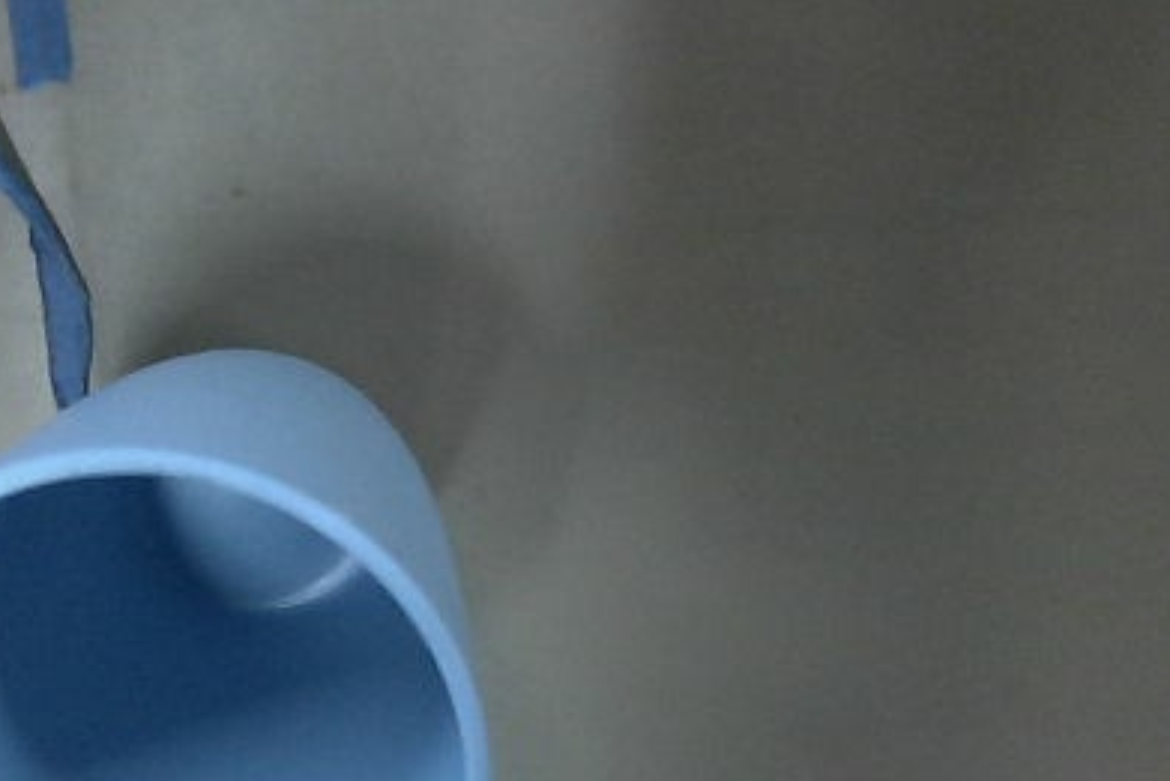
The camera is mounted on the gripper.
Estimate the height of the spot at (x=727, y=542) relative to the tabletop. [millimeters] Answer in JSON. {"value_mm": 0}
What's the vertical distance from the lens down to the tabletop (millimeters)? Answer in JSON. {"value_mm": 247}
